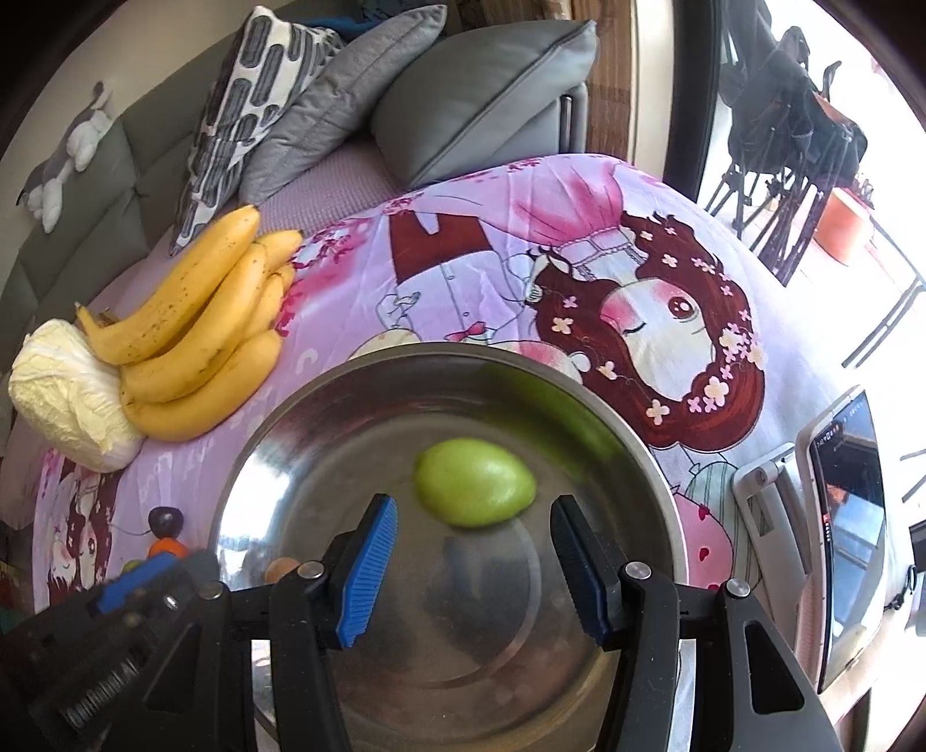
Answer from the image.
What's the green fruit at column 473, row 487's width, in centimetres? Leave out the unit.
5.6
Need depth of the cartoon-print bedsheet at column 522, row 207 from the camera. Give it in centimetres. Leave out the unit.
28.3
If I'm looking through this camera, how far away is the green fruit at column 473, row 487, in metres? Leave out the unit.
0.149
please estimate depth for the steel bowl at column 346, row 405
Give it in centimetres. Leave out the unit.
19.2
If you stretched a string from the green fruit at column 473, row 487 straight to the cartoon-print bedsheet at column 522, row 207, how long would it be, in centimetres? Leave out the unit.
25.7
